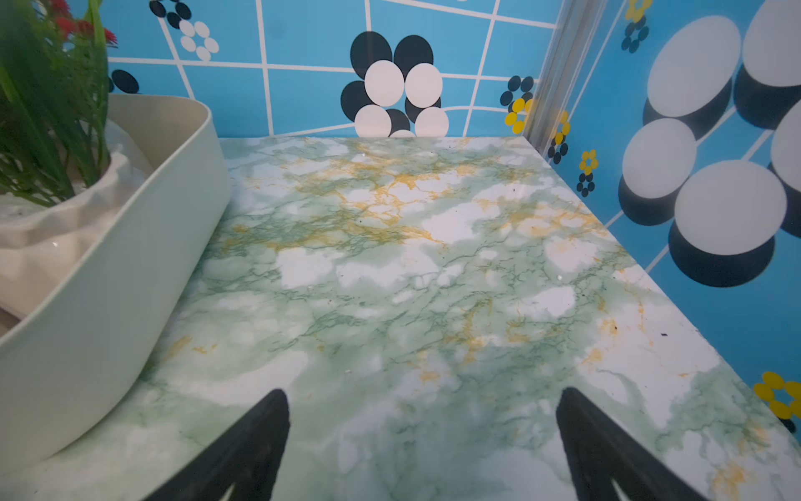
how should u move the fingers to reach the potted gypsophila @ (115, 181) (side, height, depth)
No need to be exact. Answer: 16 cm left, then 5 cm up, then 8 cm forward.
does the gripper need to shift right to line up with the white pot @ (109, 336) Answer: No.
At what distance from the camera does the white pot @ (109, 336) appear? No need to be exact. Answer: 13 cm.
